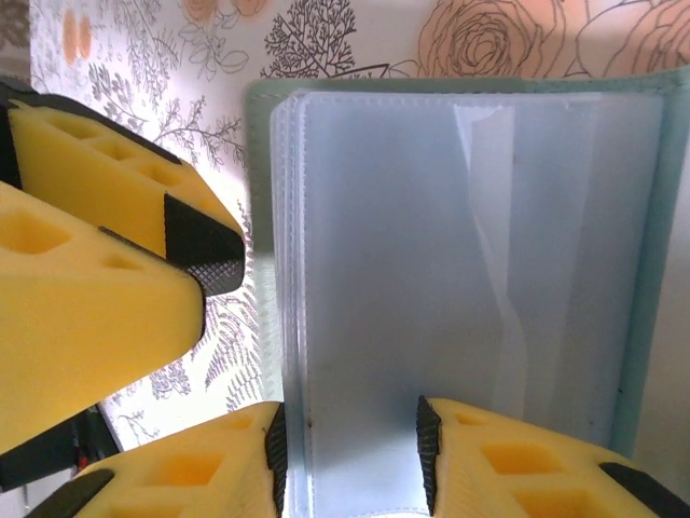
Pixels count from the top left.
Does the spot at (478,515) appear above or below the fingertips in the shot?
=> Below
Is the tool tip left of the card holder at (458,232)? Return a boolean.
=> True
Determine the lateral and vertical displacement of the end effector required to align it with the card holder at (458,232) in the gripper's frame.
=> Right: 20 millimetres, then up: 42 millimetres
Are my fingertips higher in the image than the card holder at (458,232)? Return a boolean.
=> False
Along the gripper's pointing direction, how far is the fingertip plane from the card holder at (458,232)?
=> Approx. 6 millimetres
